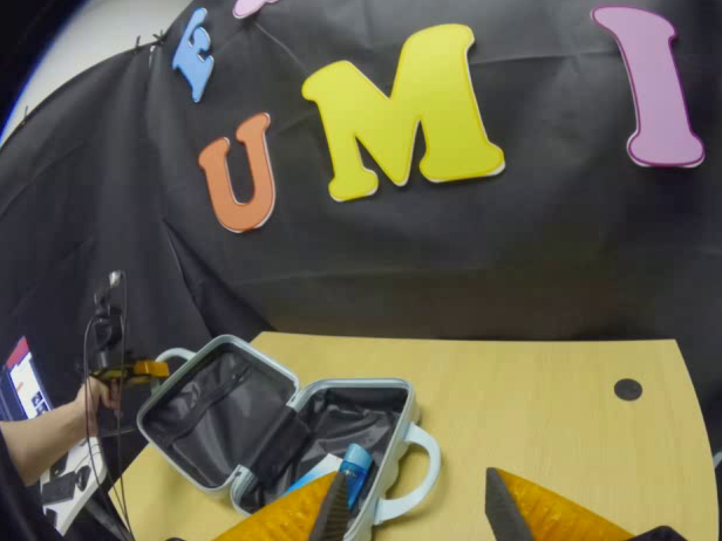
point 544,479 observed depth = 40 centimetres
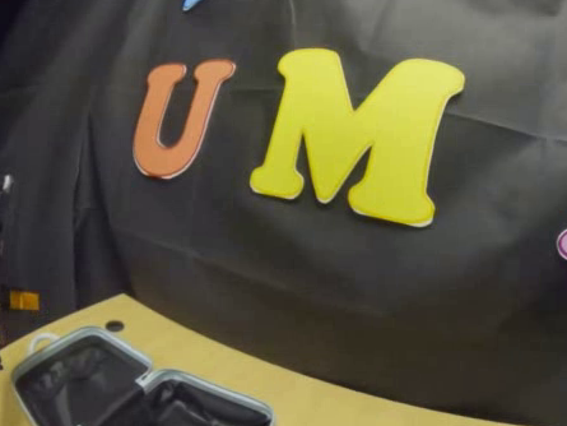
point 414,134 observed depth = 71 centimetres
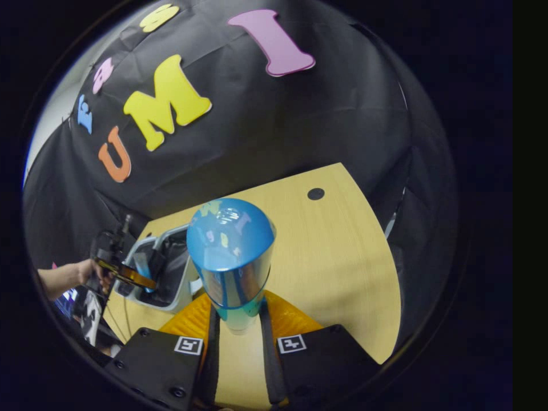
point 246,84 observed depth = 49 centimetres
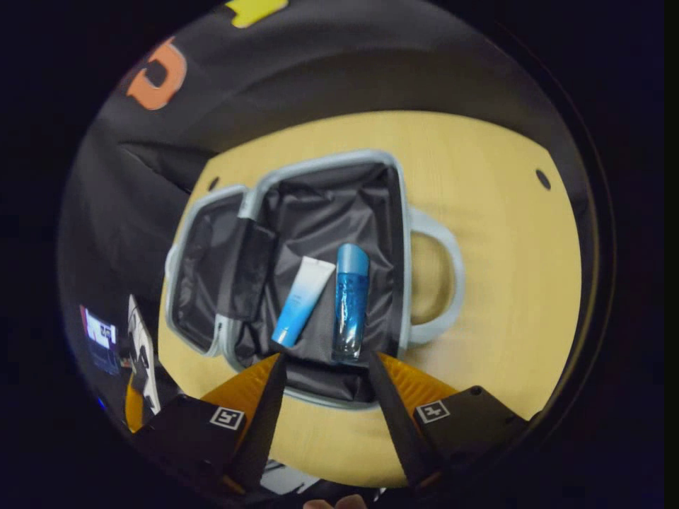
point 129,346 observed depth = 36 centimetres
